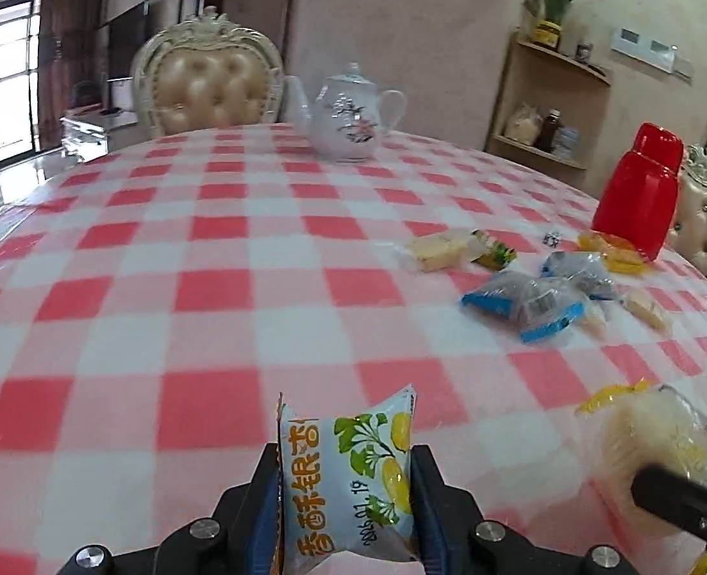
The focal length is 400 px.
- depth of the spot at pixel (634, 456): 11.7 centimetres.
- the spot at pixel (320, 466) depth (from camera): 9.1 centimetres.
- the spot at pixel (286, 129) depth estimate: 82.2 centimetres.
- measured depth of the spot at pixel (150, 540): 11.9 centimetres.
- the spot at pixel (634, 456) / the spot at pixel (150, 540) distance: 20.0 centimetres.
- range to the spot at pixel (206, 494): 14.4 centimetres.
- the spot at pixel (257, 378) observed depth: 20.8 centimetres.
- the spot at pixel (258, 474) depth (from camera): 9.2 centimetres.
